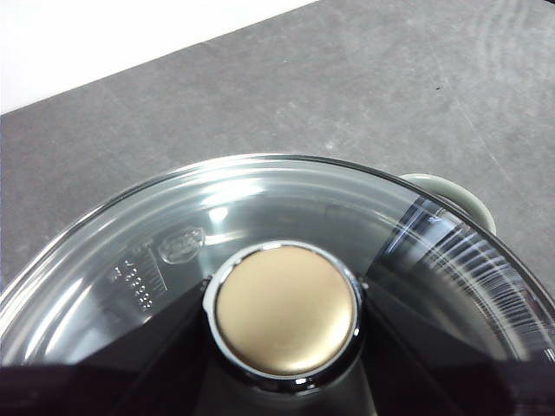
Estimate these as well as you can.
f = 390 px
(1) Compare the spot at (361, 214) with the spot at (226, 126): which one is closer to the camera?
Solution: spot at (361, 214)
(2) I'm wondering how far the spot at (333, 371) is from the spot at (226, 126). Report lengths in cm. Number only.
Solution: 40.9
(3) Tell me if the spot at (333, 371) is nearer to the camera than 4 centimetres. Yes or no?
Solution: No
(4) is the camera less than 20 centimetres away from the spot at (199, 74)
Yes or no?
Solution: No
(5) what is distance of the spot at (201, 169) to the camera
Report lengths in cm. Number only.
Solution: 18.5
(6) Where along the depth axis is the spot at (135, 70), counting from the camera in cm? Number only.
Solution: 54.0
